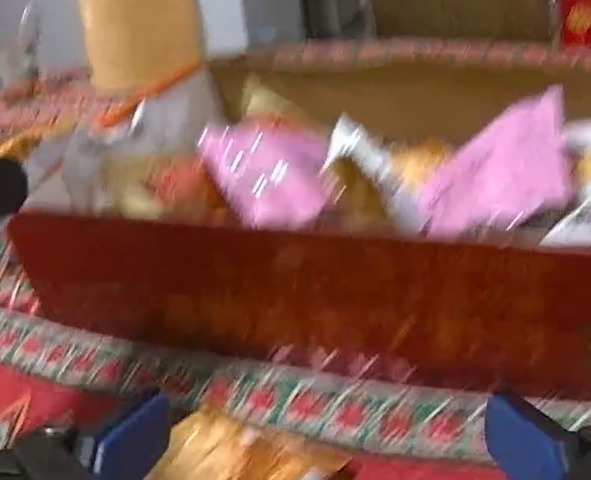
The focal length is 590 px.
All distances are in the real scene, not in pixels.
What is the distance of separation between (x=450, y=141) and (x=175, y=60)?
36.5cm

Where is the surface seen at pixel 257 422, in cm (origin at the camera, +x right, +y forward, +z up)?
(-1.4, 21.3, -6.8)

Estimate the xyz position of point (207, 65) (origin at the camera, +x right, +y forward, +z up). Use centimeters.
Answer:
(-6.6, 42.1, 12.9)

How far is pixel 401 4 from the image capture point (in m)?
1.088

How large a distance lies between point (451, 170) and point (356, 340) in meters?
0.091

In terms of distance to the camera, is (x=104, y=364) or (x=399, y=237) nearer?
(x=399, y=237)

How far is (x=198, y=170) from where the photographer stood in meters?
0.271

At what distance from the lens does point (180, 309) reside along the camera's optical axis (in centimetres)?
24.0

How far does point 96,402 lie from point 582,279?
192 millimetres

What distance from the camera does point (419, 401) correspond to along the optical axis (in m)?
0.211

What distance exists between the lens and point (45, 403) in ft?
0.760

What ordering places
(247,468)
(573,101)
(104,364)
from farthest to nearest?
(573,101)
(104,364)
(247,468)

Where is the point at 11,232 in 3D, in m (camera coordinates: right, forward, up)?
(-0.132, 0.253, 0.004)

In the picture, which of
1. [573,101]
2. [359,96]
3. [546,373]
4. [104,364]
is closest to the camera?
[546,373]

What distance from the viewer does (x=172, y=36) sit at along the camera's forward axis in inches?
24.41

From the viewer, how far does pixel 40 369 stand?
252mm

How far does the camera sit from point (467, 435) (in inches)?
7.61

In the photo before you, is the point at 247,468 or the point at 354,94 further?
the point at 354,94

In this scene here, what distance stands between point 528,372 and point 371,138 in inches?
9.69

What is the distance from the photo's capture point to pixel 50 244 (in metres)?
0.245

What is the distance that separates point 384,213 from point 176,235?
3.11 inches

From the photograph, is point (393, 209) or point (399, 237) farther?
point (393, 209)

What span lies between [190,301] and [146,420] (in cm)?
12.2
